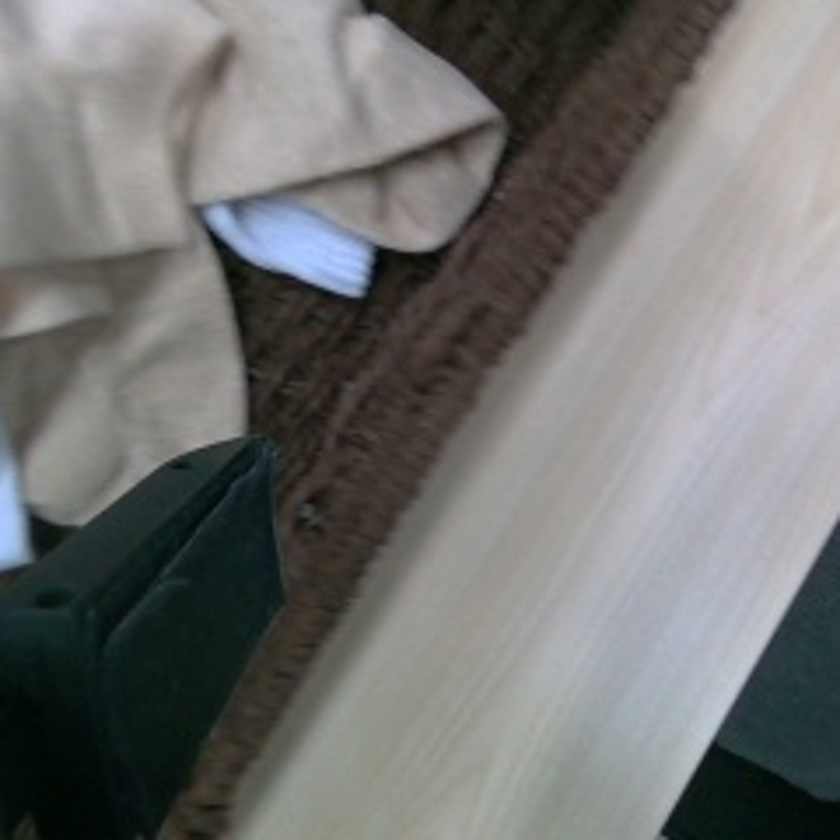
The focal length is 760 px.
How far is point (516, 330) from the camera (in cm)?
13.4
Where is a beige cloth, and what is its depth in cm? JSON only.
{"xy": [19, 131], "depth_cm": 16.9}
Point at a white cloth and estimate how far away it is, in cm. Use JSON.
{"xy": [271, 229], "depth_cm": 21.3}
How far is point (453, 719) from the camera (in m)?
0.240
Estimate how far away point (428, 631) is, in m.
0.238
